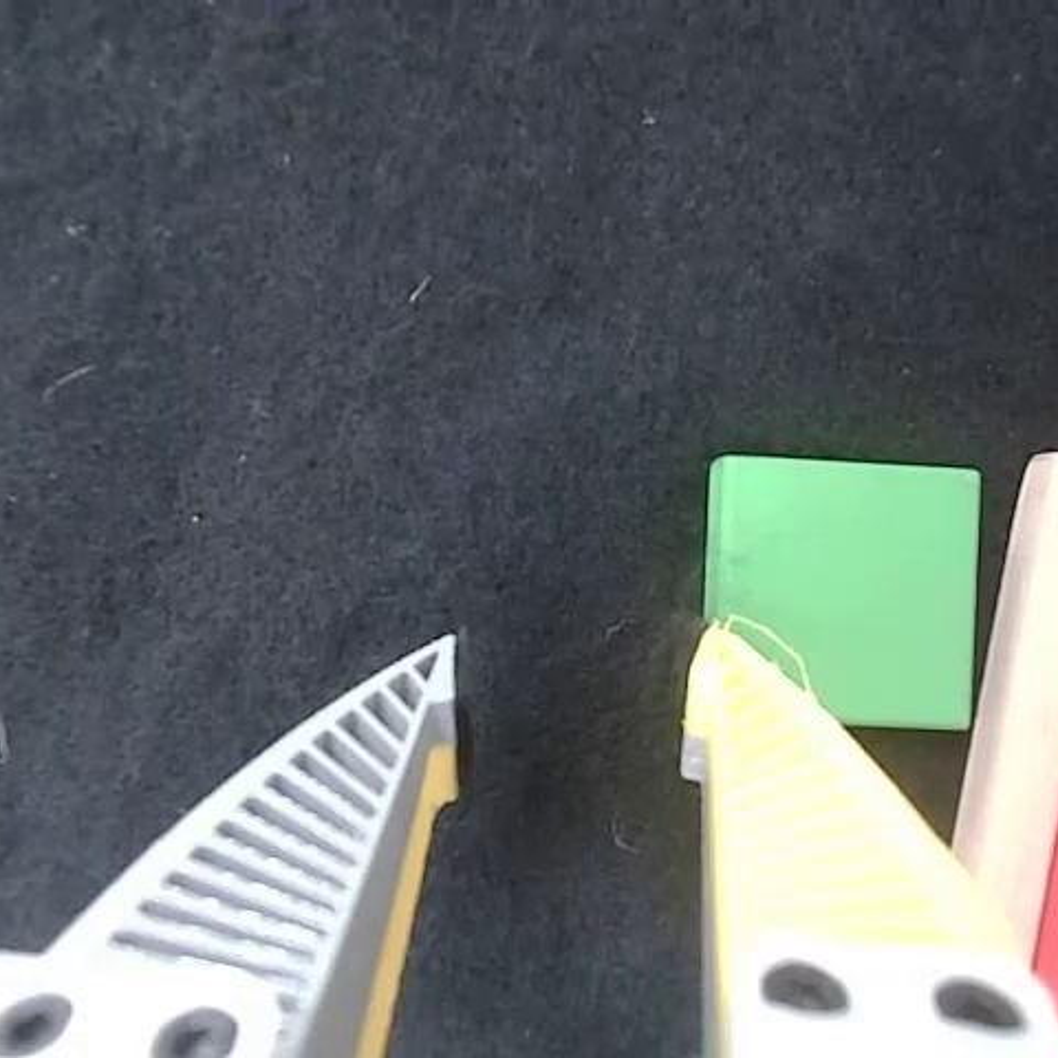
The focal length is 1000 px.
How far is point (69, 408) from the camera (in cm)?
13.7
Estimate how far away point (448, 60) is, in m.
0.140
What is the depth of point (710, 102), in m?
0.140
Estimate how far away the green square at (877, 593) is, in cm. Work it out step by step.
Real size ≈ 3.5 cm
Endpoints: (705, 587), (978, 597)
Apparent size = √((978 − 705)² + (597 − 587)²) = 273 px
Distance from the camera = focal length × real size ÷ apparent size = 1000 × 3.5 ÷ 273 = 12.8 cm
